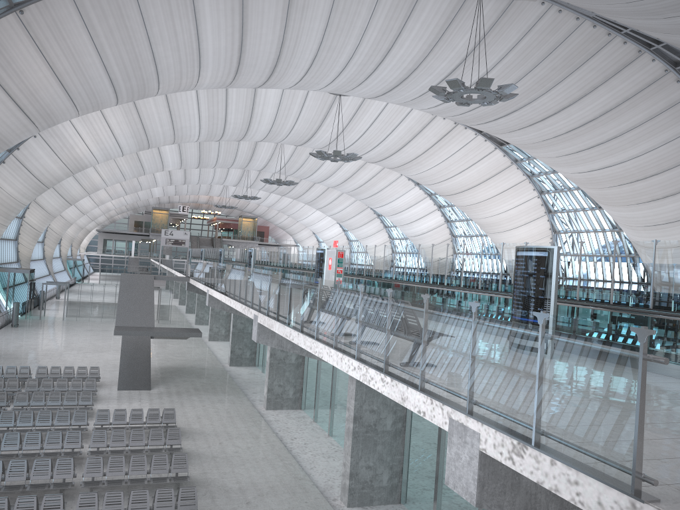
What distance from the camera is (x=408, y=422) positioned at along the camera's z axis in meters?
16.1

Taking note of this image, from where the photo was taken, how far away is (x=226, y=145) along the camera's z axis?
63.0 meters

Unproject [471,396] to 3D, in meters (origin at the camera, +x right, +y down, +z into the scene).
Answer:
(1.22, 1.31, 5.48)

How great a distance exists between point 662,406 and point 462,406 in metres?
2.60

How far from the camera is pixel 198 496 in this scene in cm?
1538

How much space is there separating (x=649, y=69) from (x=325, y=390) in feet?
81.5

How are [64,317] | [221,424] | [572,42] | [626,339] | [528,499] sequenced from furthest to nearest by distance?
[64,317] > [572,42] > [221,424] > [528,499] > [626,339]

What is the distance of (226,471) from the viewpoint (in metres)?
17.3

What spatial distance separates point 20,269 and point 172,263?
1329 centimetres

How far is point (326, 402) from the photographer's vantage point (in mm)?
22597

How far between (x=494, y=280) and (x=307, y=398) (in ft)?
39.0

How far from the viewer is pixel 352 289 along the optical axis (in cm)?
859

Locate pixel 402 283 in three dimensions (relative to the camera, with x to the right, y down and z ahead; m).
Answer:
(1.88, 0.85, 17.80)

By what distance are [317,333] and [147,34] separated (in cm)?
2095

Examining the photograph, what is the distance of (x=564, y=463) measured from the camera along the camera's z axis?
4266 millimetres

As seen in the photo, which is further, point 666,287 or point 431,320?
point 666,287

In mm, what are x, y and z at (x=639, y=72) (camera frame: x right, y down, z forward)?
(16318, -9943, 32121)

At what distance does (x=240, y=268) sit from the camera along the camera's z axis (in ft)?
57.6

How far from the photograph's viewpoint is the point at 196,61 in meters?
28.9

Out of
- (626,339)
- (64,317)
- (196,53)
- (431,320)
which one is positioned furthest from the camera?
(64,317)

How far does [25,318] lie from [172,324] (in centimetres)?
1160

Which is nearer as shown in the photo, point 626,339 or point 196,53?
point 626,339

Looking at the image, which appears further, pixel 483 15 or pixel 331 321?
pixel 483 15
